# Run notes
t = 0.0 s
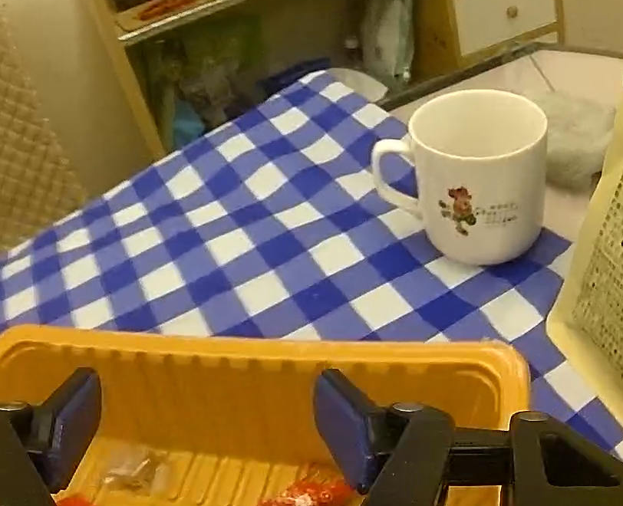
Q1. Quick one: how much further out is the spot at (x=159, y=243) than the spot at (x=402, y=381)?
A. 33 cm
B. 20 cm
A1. B

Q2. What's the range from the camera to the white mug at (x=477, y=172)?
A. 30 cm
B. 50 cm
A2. A

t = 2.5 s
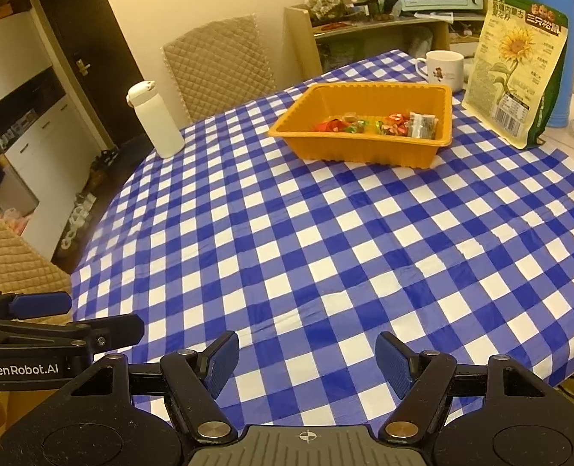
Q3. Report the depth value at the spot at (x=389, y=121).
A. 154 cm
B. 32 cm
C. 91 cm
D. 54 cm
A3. D

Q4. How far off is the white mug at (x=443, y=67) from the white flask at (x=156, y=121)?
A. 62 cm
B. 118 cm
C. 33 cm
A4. A

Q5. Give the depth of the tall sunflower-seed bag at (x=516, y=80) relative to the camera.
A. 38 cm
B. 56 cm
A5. A

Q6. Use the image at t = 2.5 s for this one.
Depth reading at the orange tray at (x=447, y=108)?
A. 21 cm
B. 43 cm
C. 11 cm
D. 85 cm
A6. B

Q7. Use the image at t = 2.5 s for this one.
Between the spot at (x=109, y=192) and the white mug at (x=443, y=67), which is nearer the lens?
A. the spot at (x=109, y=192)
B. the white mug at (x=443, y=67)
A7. B

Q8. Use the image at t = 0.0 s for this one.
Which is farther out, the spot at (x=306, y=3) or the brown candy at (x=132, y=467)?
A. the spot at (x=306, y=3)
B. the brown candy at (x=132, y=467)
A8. A

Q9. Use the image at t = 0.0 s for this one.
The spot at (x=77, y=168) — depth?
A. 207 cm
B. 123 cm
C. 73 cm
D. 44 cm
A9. B

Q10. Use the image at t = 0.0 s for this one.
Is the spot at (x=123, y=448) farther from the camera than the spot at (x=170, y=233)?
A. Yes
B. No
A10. B

